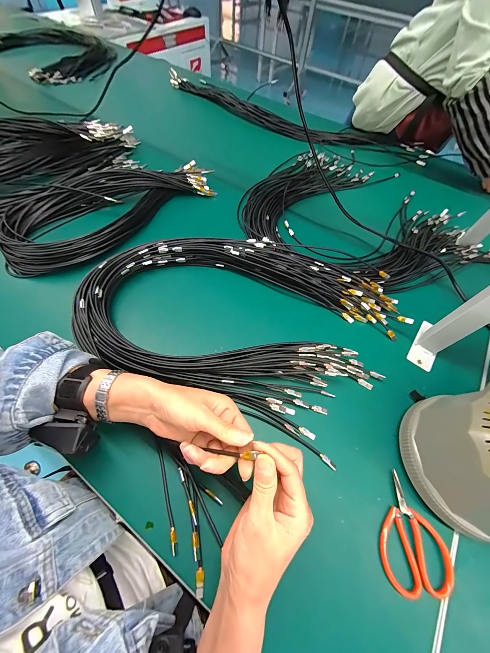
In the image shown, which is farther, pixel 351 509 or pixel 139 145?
pixel 139 145

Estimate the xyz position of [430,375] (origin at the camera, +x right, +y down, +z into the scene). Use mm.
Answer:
(301, 79, 406)

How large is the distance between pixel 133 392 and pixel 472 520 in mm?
401

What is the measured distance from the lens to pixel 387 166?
2.511 ft

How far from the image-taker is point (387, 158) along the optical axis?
795 millimetres

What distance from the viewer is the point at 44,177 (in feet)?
1.964

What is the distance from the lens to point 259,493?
213 mm

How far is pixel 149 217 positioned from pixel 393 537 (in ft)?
2.231

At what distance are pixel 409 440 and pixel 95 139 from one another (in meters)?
0.971

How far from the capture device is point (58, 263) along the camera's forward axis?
0.456m

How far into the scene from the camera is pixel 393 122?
813 millimetres

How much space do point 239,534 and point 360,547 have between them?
0.179 metres

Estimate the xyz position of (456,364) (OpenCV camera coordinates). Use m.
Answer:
(0.350, 0.063, 0.414)

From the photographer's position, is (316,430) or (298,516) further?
(316,430)

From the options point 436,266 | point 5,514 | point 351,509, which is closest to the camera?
point 5,514

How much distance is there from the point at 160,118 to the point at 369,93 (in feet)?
2.528

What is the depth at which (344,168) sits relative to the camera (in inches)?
28.95

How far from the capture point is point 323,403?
1.201ft

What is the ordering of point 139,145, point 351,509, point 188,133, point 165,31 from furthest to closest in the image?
point 165,31, point 188,133, point 139,145, point 351,509

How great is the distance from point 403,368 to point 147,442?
0.408m

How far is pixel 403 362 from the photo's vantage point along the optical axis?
418 mm

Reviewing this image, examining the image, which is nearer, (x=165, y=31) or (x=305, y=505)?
(x=305, y=505)

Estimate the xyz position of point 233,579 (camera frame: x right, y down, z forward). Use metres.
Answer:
(-0.009, 0.201, 0.198)
